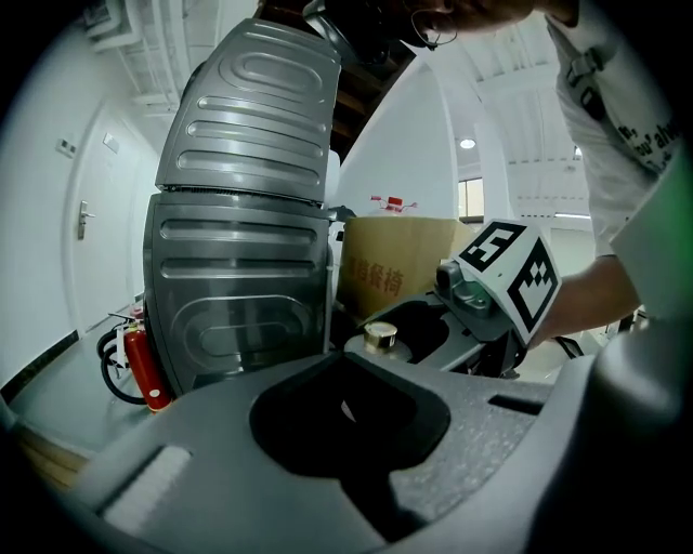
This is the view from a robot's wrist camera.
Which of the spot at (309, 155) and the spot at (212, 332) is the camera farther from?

The spot at (309, 155)

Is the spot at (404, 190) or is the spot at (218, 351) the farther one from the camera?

The spot at (404, 190)

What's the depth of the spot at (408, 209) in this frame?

Roughly 69.2 cm

